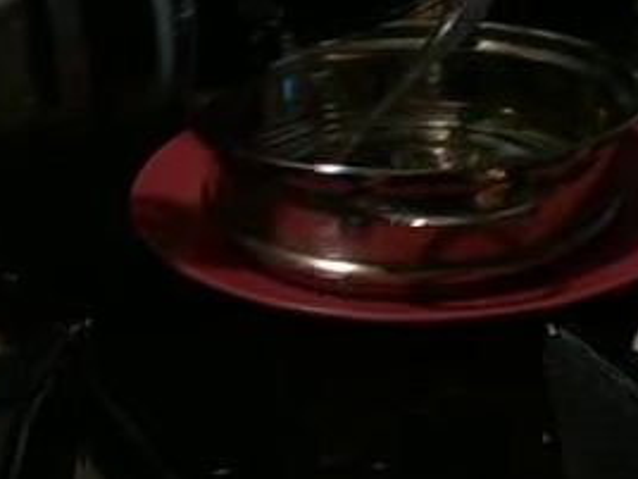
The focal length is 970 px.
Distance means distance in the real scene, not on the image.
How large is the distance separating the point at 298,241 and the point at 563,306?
0.08 metres

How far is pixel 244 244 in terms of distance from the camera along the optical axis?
320 millimetres

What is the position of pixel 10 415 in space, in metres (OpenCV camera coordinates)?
(-0.027, 0.015, 0.083)

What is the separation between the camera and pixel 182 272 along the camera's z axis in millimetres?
314

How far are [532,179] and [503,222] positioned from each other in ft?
0.05

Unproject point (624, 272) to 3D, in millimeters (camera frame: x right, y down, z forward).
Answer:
(91, 9, 297)

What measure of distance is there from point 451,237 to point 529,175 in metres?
0.03

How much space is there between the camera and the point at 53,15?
0.865ft

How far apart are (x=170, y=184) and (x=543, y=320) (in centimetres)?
15.2

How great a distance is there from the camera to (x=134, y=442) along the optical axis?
0.26 meters

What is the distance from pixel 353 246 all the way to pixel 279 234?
0.03 metres

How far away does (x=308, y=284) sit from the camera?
0.30 meters

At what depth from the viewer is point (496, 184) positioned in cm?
28.6

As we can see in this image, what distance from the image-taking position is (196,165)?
384 millimetres

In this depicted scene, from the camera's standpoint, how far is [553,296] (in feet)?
0.95

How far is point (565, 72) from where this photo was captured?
14.37 inches

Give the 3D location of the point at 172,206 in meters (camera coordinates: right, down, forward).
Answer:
(-0.055, -0.013, 0.357)

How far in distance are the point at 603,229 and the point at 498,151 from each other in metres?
0.06
